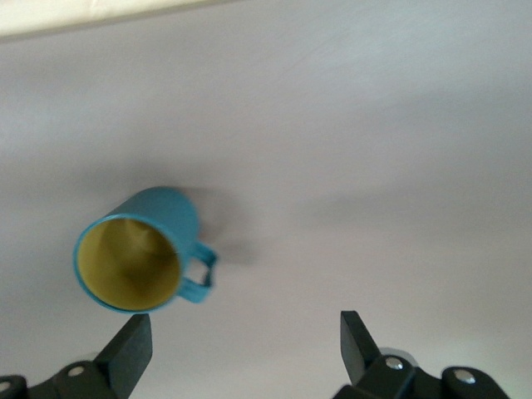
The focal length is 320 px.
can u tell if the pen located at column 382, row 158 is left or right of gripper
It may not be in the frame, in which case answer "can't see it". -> can't see it
